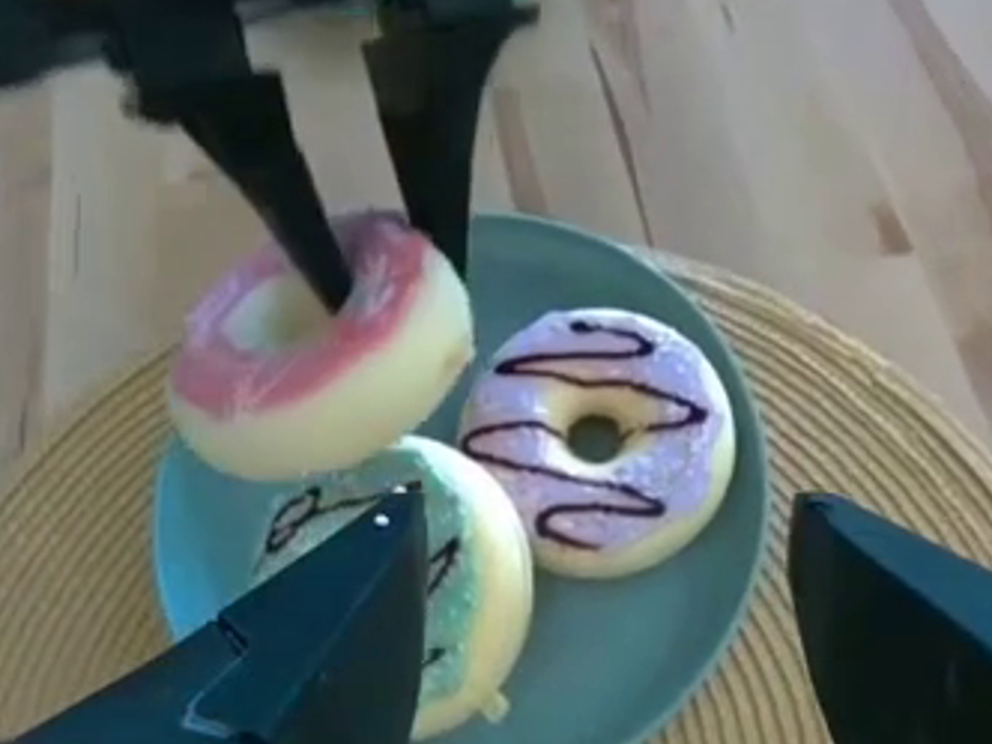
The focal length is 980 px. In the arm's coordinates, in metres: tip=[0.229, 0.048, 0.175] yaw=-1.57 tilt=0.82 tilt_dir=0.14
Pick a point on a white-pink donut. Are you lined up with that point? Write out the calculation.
White-pink donut: pixel (306, 383)
Spot straight below the gripper: (672, 733)
Gap right in the picture: about -0.075 m
Gap up in the picture: about 0.064 m
Picture right, in the arm's axes = (cos(yaw), sin(yaw)) = (cos(-1.57), sin(-1.57)) = (0.001, -1.000)
Picture up, in the arm's axes = (-sin(yaw), cos(yaw)) = (1.000, 0.001)
Move = gap right * picture right + gap up * picture up = -0.075 * (0.001, -1.000) + 0.064 * (1.000, 0.001) = (0.064, 0.075) m
Goal = tip + move = (0.229, 0.048) + (0.064, 0.075) = (0.293, 0.123) m
Distance to move = sqrt(0.064^2 + 0.075^2) = 0.099 m
Lined up (within 0.02 m)? 0.099 >= 0.02, so no
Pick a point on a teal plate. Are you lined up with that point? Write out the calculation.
Teal plate: pixel (631, 637)
Spot straight below the gripper: (672, 733)
Gap right in the picture: about -0.010 m
Gap up in the picture: about 0.026 m
Picture right, in the arm's axes = (cos(yaw), sin(yaw)) = (cos(-1.57), sin(-1.57)) = (0.001, -1.000)
Picture up, in the arm's axes = (-sin(yaw), cos(yaw)) = (1.000, 0.001)
Move = gap right * picture right + gap up * picture up = -0.010 * (0.001, -1.000) + 0.026 * (1.000, 0.001) = (0.026, 0.010) m
Goal = tip + move = (0.229, 0.048) + (0.026, 0.010) = (0.255, 0.058) m
Distance to move = sqrt(0.026^2 + 0.010^2) = 0.028 m
Lined up (within 0.02 m)? 0.028 >= 0.02, so no
